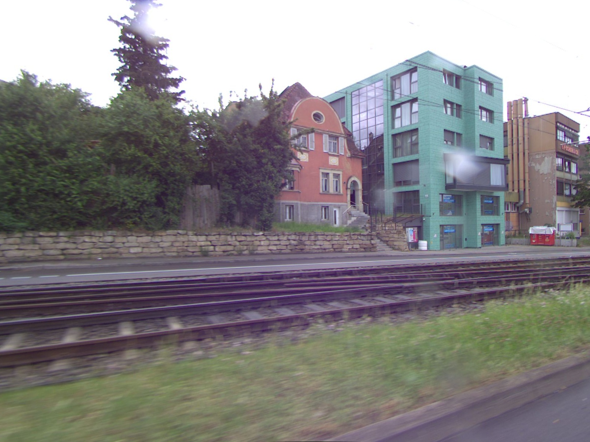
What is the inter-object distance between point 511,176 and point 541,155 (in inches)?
171

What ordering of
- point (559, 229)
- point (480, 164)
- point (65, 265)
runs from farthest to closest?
point (559, 229) → point (480, 164) → point (65, 265)

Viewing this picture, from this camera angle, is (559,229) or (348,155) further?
(559,229)

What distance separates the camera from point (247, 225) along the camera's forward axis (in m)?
22.1

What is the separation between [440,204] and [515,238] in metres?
13.8

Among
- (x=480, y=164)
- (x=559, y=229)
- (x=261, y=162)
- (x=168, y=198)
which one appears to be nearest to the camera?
(x=168, y=198)

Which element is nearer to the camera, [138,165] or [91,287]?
[91,287]

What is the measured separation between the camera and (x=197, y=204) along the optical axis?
69.9 feet

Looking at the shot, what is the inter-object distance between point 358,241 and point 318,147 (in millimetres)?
10222

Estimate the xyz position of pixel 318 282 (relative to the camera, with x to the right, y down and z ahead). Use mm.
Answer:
(570, 1425, 8664)

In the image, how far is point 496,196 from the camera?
129ft

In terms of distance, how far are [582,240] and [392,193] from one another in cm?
2343

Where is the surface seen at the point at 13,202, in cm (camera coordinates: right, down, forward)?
(-1222, -75, 1663)

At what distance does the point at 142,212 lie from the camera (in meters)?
19.1

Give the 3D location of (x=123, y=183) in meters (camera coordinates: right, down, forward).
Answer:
(-8.41, -1.76, 18.47)

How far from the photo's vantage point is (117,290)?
8.03 m

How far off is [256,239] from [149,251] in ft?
18.6

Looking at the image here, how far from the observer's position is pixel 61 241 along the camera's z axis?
56.2 ft

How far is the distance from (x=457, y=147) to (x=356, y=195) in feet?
40.4

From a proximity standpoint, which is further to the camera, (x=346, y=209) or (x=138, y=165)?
(x=346, y=209)

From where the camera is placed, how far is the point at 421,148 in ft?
111

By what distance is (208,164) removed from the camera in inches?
909

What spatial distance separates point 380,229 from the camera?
27.8m
